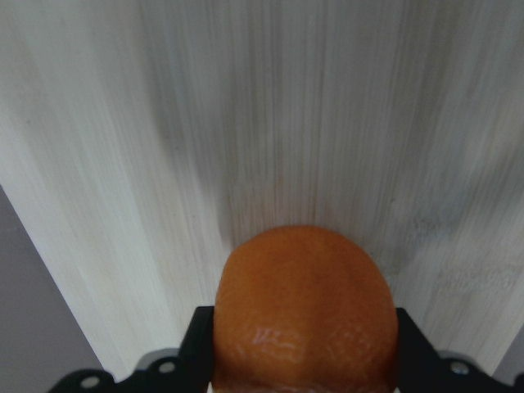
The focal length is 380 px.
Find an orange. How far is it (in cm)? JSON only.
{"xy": [306, 317], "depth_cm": 10.7}
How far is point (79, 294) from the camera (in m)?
0.189
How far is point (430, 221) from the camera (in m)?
0.153
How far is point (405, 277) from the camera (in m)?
0.174
